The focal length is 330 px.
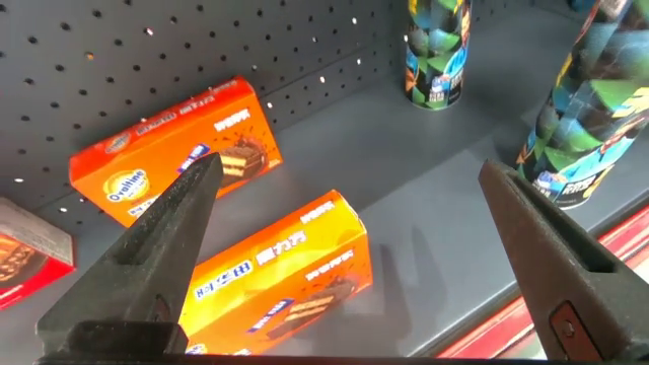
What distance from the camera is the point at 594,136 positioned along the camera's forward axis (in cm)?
22.1

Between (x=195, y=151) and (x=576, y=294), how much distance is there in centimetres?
29.9

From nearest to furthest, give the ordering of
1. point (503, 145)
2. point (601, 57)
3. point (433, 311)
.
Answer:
point (601, 57) → point (433, 311) → point (503, 145)

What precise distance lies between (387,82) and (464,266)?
25.3cm

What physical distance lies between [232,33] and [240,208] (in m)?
0.168

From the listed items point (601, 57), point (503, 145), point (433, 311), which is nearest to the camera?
point (601, 57)

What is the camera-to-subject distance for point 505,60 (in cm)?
42.7

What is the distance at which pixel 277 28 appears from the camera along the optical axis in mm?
326

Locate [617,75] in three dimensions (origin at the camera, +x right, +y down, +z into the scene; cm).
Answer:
(16.8, -6.4, 18.9)

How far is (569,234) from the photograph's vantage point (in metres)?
0.085

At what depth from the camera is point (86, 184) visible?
10.82 inches

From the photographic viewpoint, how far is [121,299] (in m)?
0.066

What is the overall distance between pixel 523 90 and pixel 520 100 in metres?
0.019

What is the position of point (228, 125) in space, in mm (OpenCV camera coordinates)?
(-85, -58, 308)

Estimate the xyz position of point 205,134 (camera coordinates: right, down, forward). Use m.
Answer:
(-0.104, -0.049, 0.303)

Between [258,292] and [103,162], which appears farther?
[103,162]

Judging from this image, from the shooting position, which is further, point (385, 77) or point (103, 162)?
point (385, 77)

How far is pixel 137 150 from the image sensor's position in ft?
0.917

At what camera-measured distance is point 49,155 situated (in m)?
0.298

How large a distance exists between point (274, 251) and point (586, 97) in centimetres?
21.6

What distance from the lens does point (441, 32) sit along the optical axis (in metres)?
0.308

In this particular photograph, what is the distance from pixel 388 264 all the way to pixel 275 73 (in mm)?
226
